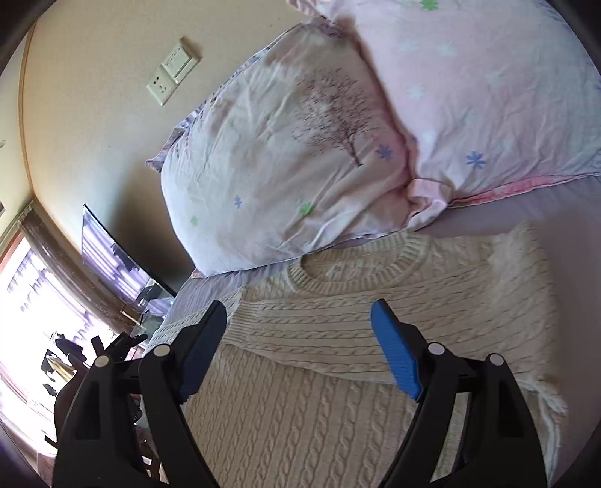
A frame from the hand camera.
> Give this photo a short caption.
Sweater laid out on a bed
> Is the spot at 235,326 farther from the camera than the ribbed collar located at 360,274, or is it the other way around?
the spot at 235,326
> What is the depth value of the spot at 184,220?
449 mm
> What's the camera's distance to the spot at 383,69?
212 mm
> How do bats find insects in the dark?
Many bats use echolocation, making calls and listening for the echoes.
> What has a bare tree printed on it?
A pillow
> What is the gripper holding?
Nothing
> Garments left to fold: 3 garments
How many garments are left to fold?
3 garments
